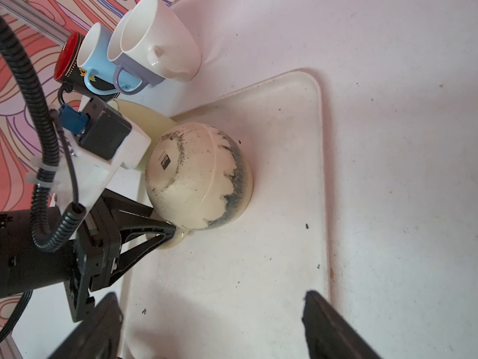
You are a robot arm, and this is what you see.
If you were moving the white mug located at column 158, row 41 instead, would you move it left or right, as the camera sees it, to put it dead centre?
right
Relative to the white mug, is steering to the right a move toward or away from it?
away from
